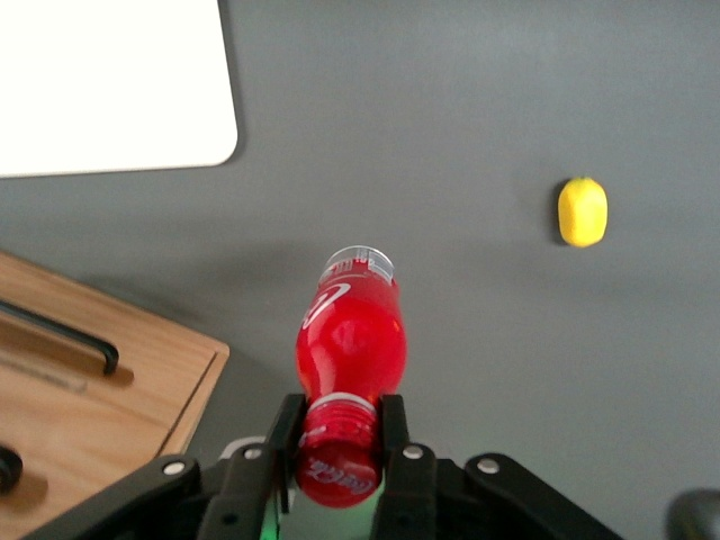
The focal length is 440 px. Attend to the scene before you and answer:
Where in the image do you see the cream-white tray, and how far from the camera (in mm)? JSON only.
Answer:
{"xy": [106, 86], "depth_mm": 453}

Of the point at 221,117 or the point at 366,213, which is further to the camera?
the point at 366,213

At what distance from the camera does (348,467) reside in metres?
0.125

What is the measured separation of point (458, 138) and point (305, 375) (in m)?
0.391

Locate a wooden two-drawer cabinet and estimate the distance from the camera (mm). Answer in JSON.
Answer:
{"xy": [90, 393], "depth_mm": 411}

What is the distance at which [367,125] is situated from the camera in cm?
47.9

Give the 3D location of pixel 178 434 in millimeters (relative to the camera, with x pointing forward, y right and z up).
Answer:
(418, -181, -160)

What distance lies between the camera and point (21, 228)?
51.1cm

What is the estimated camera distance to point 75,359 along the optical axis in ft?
1.424

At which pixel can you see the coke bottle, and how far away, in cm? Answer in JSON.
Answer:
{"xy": [350, 334], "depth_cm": 17.5}

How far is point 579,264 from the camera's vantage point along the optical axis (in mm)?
552

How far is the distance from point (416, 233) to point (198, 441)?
44.4 cm

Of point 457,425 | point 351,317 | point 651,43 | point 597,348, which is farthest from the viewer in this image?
point 457,425

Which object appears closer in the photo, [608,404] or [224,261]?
[224,261]

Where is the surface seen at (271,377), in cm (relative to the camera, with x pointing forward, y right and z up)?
(60.0, -13.0, -14.8)

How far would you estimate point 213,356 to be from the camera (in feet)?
1.793

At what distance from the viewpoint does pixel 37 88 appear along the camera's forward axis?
1.480 ft

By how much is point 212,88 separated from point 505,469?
18.59 inches

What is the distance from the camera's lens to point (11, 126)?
464 mm

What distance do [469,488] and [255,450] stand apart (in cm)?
5.4
